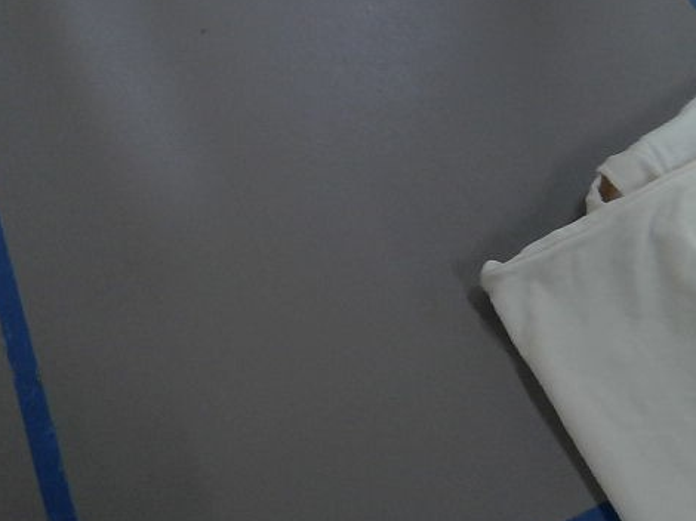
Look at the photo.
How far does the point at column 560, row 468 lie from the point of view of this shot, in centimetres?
Approx. 29.0 cm.
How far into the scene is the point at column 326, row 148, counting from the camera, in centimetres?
Approx. 33.5 cm.
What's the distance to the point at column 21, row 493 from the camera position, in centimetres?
Approx. 26.8 cm.
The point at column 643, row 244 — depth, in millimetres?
Approx. 332 mm.
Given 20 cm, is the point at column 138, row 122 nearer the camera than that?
No.
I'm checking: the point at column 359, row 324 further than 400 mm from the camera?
No.
